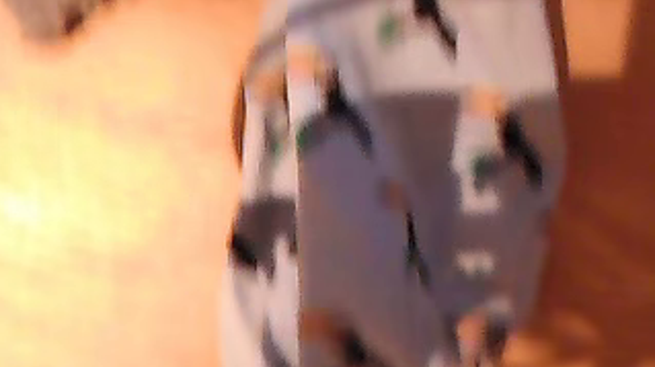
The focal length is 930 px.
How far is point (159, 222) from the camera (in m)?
0.27
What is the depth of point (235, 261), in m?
0.26
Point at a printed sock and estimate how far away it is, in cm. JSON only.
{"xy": [389, 167], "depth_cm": 22.6}
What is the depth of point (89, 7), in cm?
25.6
